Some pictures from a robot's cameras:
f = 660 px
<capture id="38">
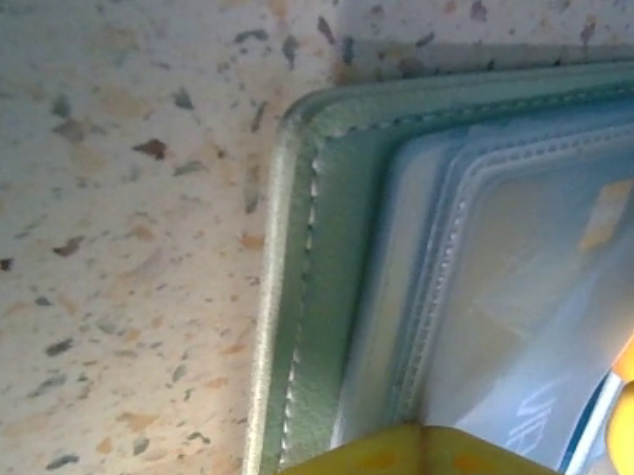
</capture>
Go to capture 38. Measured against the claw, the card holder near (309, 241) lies left.
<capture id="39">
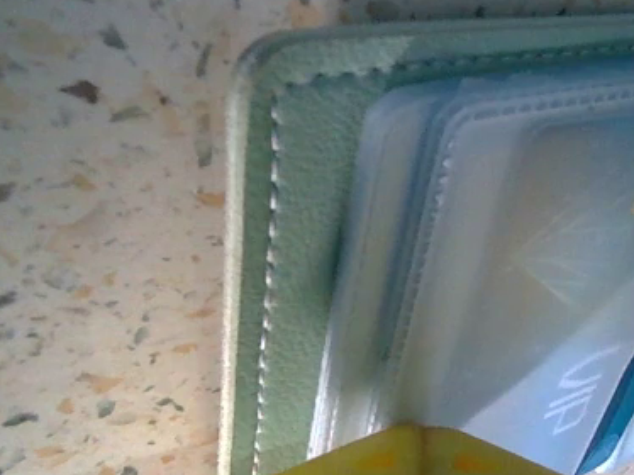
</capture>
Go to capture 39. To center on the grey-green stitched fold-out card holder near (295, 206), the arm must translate left.
